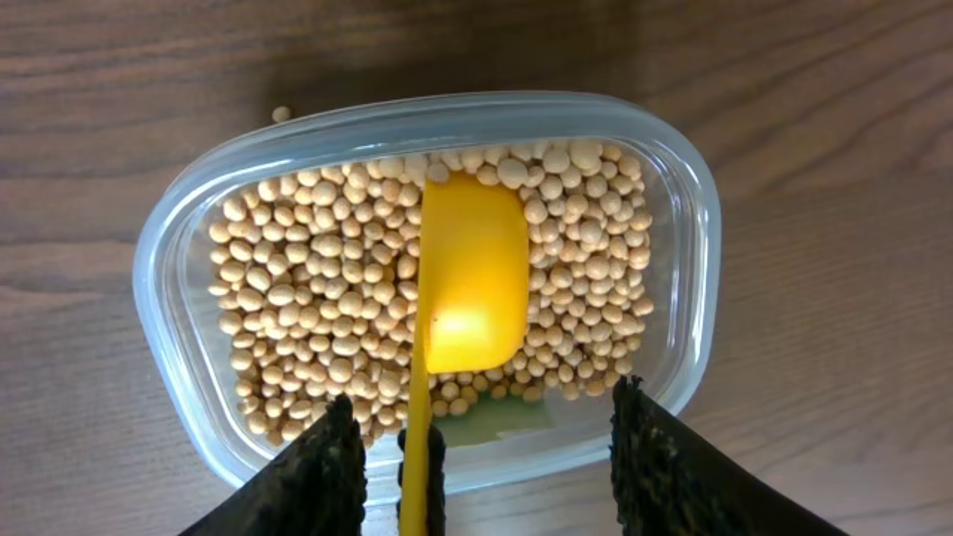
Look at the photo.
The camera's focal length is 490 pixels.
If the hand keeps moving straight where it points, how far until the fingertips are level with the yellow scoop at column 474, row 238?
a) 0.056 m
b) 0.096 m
a
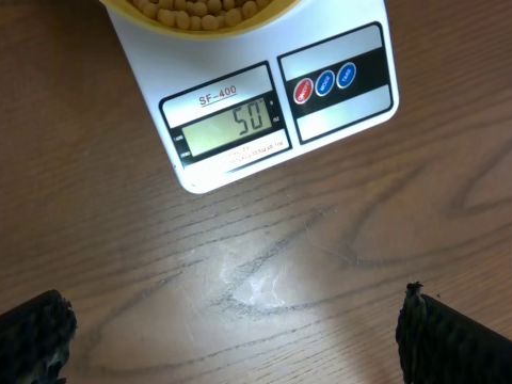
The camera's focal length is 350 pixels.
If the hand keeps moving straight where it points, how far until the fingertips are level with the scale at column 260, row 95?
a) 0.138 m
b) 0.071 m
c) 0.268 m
a
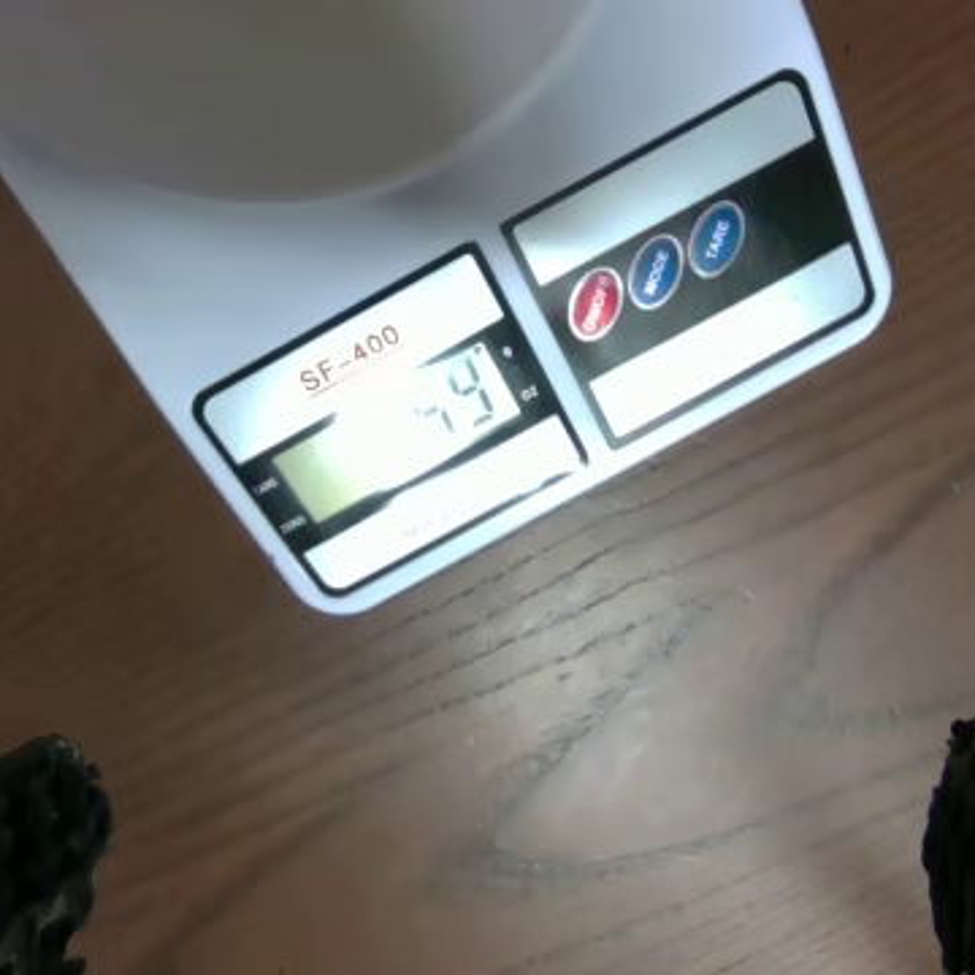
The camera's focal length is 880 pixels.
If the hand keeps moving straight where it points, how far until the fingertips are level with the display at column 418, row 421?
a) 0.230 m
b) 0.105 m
b
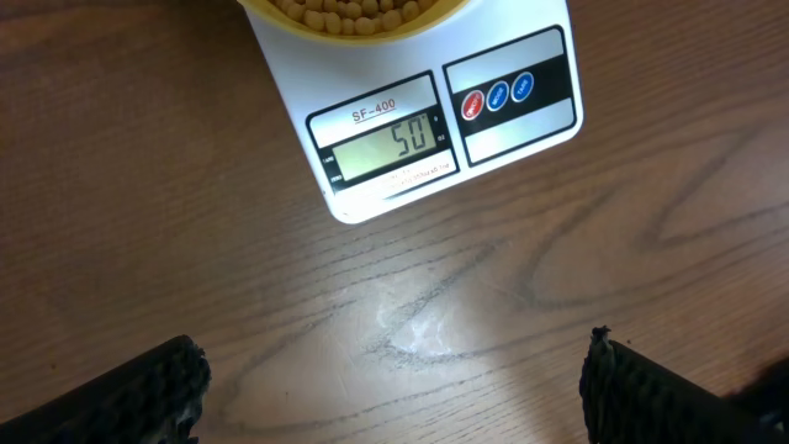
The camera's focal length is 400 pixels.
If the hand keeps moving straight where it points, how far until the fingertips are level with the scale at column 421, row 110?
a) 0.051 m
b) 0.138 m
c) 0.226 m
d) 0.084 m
b
